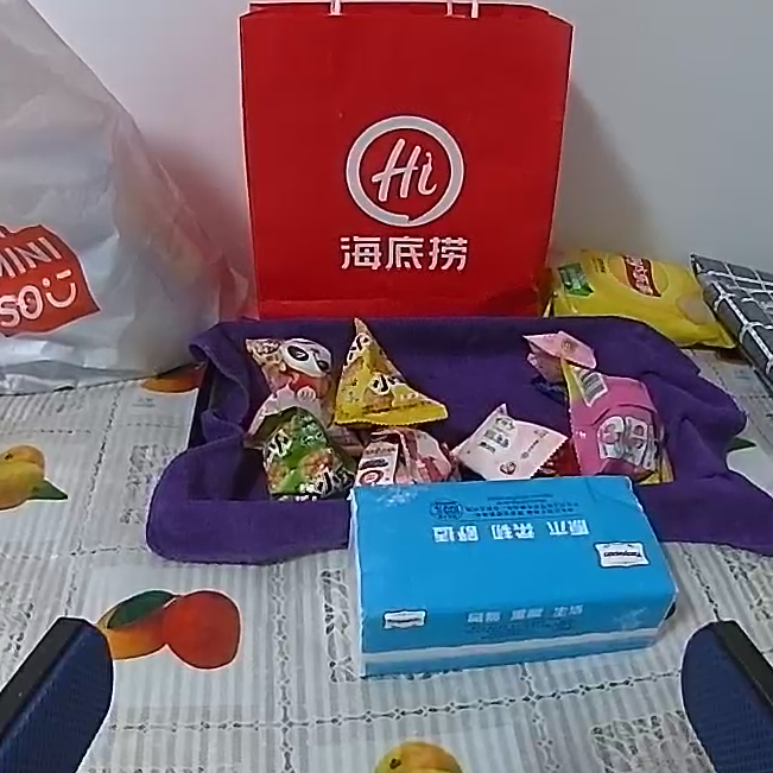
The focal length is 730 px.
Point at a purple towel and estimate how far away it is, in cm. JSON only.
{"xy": [708, 431], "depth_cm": 47.0}
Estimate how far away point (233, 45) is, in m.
0.536
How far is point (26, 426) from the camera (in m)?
0.498
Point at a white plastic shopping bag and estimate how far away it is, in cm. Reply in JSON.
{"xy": [19, 229], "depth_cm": 43.3}
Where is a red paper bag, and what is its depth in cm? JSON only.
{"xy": [405, 158], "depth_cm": 49.4}
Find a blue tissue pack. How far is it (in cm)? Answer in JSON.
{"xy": [512, 574], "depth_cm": 33.3}
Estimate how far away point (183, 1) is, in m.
0.507
